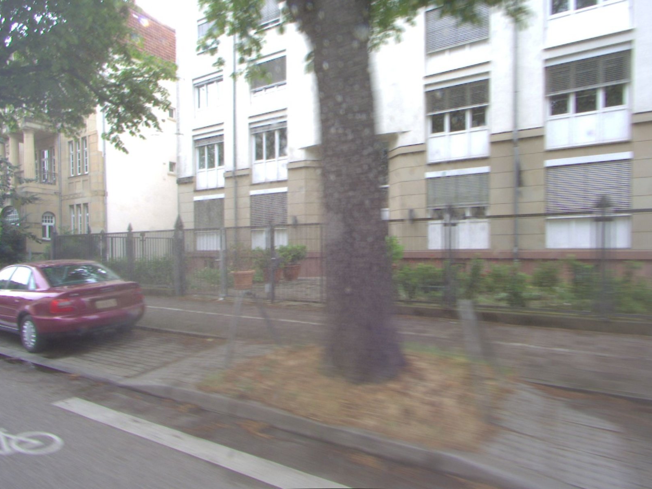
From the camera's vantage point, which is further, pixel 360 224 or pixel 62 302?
pixel 62 302

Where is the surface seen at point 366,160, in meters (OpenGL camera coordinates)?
(0.40, 0.80, -3.94)

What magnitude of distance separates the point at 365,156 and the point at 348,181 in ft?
0.95

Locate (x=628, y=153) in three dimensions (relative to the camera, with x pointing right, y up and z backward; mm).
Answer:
(8465, 2444, -11057)

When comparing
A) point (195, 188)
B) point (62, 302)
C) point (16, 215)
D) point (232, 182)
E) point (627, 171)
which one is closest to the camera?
point (62, 302)

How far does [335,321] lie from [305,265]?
360 inches

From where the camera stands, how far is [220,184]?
19.8 metres

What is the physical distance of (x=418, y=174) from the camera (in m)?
14.3

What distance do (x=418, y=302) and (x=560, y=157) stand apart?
7334 millimetres

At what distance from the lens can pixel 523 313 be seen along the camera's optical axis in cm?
723

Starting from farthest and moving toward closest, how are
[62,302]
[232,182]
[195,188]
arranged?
[195,188] > [232,182] > [62,302]

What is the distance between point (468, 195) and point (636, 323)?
7680 mm

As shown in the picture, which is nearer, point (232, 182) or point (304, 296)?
point (304, 296)

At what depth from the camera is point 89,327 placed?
21.5ft

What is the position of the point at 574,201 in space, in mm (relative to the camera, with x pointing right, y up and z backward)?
(7394, 1225, -11759)

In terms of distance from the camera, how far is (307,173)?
55.4 ft

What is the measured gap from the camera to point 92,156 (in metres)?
25.5

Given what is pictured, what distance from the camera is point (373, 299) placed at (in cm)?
390

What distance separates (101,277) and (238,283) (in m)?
5.88

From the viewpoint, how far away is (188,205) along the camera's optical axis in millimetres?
20700

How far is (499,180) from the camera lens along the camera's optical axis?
42.1 ft

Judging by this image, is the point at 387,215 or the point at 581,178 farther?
the point at 581,178

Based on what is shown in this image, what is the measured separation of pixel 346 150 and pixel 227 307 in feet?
22.7
